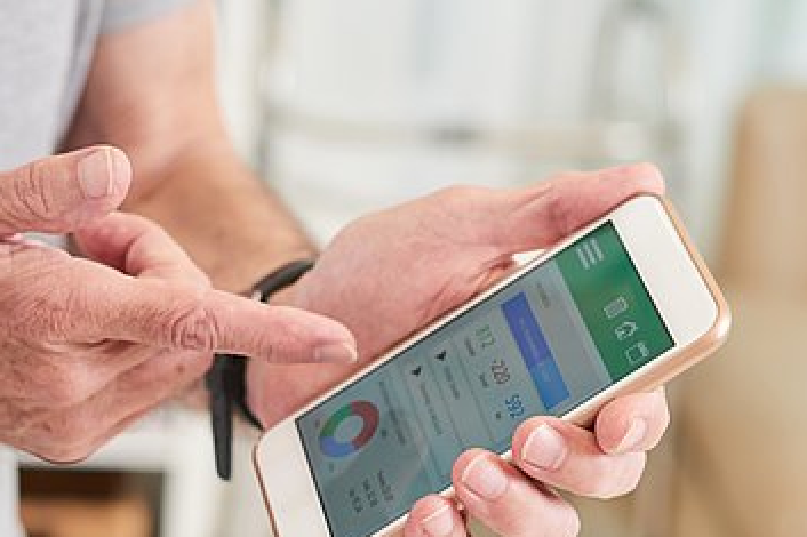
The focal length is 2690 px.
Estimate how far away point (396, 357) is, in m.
0.776
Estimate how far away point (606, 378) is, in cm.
73.6
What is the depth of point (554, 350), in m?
0.754
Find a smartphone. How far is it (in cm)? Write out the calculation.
Pixel: (488, 382)
Edge pixels: (273, 524), (693, 250)
Size in the image = sqrt((693 - 273)^2 + (524 - 250)^2) = 501 px
Actual size: about 14.3 cm
Depth = focal length * actual size / size in the image = 2690 * 14.3 / 501 = 76.8 cm
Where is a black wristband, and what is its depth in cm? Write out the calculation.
Pixel: (236, 373)
Edge pixels: (216, 471), (293, 261)
Size in the image = sqrt((293 - 216)^2 + (471 - 261)^2) = 224 px
Actual size: about 6.6 cm
Depth = focal length * actual size / size in the image = 2690 * 6.6 / 224 = 79.3 cm
